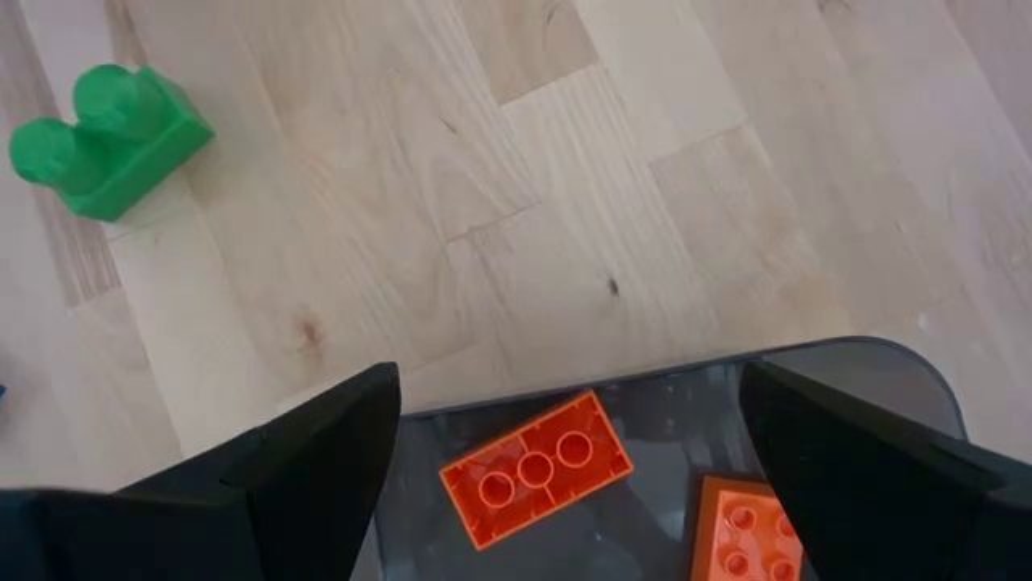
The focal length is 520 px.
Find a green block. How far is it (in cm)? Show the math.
Pixel: (107, 137)
Edge pixels: (50, 188), (174, 83)
Size in the image = √((174 − 50)² + (188 − 83)²) = 162 px
Actual size ≈ 6.3 cm
Distance from the camera = focal length × actual size / size in the image = 520 × 6.3 / 162 = 20.2 cm
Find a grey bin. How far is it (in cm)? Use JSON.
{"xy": [873, 375], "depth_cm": 20.3}
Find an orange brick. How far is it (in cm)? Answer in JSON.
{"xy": [536, 468], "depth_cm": 18.7}
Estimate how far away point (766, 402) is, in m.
0.096
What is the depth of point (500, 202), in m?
0.220
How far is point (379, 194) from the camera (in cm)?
22.3
